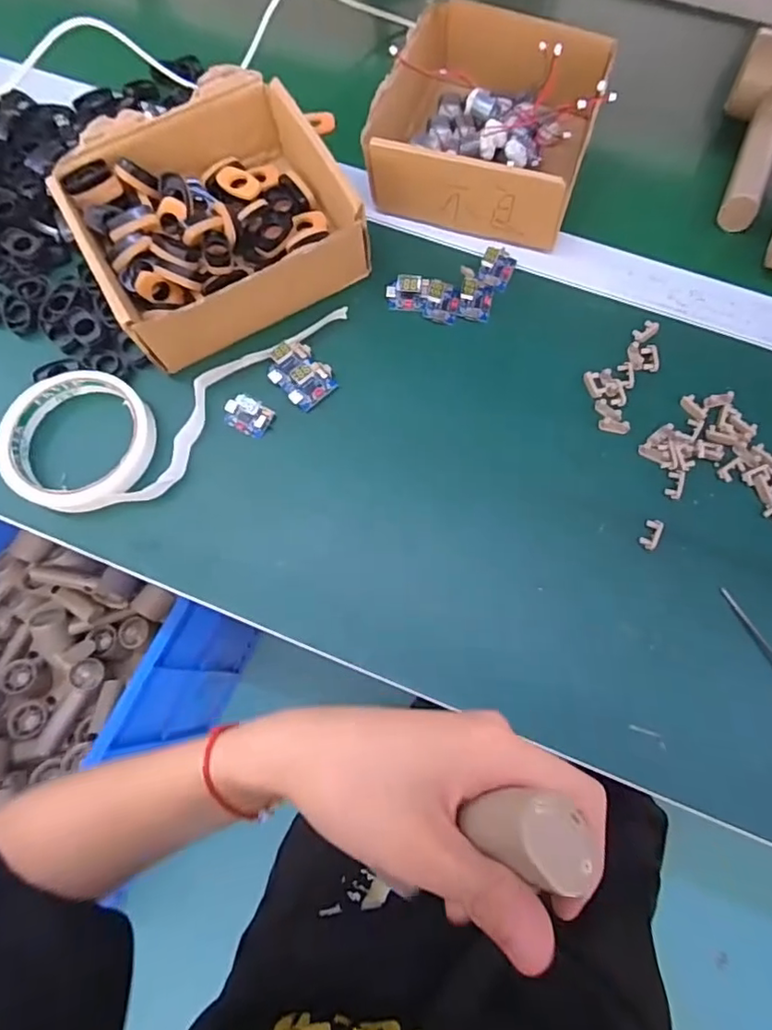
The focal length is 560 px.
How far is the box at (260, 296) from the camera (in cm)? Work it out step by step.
Endpoints: (91, 274), (332, 154)
Physical size ≈ 18.7 cm
Size in the image = √((332 - 91)² + (274 - 154)²) = 269 px
Depth = focal length · physical size / size in the image = 560 · 18.7 / 269 = 38.9 cm
